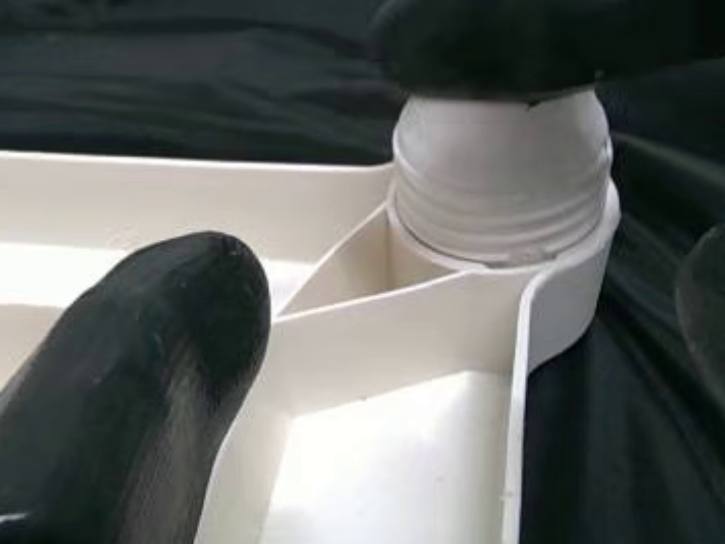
> what is the distance from camera to the point at (9, 290) minus the distance to the point at (341, 416)
Tell me briefly.
The point at (9, 290) is 3.2 cm farther back.
> For the point at (652, 161) and the point at (483, 471), which is farther from the camera? Tell me briefly.
I'd go with the point at (652, 161).
> What distance separates the point at (691, 510) from the point at (155, 104)? Tell me briefly.
approx 21.1 cm
> distance from camera to the point at (691, 510)? Tell me briefly.
16.8 cm, roughly.
